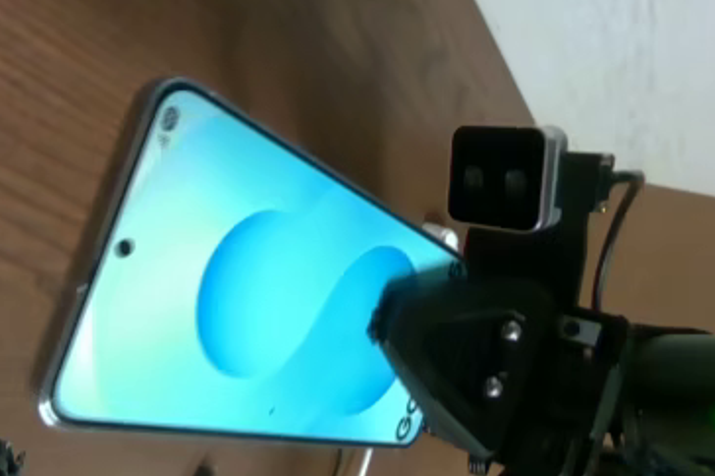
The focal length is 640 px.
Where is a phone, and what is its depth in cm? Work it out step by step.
Pixel: (244, 254)
Edge pixels: (222, 433), (288, 146)
Apparent span = √((288 − 222)² + (433 − 146)²) = 294 px
True span ≈ 6.7 cm
Distance from the camera = focal length × true span / apparent span = 640 × 6.7 / 294 = 14.6 cm
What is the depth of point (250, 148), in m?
0.133
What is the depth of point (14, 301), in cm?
29.4
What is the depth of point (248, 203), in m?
0.136
